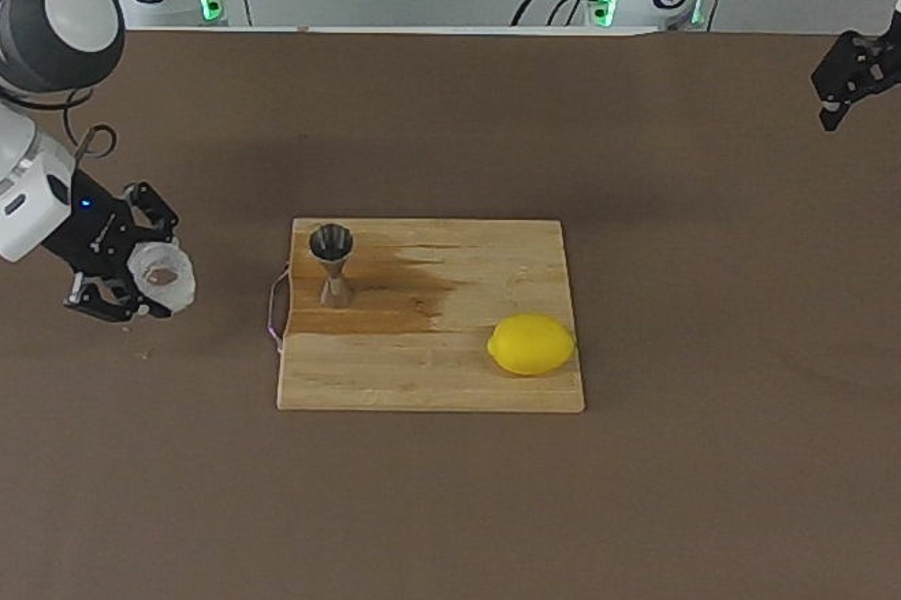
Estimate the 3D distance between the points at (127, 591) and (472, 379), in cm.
39.8
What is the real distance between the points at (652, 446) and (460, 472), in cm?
20.7
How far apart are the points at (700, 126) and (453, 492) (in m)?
0.602
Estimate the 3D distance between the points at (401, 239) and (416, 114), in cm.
22.2
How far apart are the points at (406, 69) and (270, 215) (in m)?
0.308
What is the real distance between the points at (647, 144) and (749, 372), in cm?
33.5
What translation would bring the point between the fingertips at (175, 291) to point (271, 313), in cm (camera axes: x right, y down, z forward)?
8.4, 3.8, 10.1
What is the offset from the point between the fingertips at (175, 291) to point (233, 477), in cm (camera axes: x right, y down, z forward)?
6.0, 19.1, -0.3
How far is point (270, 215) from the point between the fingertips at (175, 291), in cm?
21.6
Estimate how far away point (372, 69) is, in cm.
120.6
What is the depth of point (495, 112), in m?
1.161
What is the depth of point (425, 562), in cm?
81.9
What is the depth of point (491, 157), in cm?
111.4
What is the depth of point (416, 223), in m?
1.031
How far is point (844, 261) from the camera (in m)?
1.019
